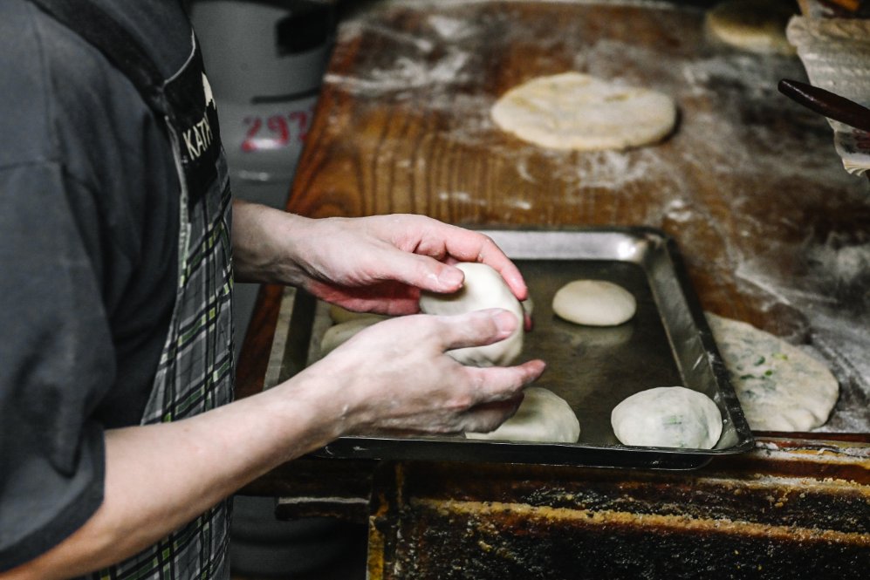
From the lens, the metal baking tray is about 106.4 centimetres away.
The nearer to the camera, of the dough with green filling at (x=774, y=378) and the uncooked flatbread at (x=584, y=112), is the dough with green filling.
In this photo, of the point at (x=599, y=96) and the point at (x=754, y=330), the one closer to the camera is the point at (x=754, y=330).
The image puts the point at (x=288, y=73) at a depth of 167.2 centimetres.
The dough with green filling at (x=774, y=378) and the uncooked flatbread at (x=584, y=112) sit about 53.7 centimetres from each other.
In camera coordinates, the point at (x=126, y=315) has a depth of 74.9 centimetres.
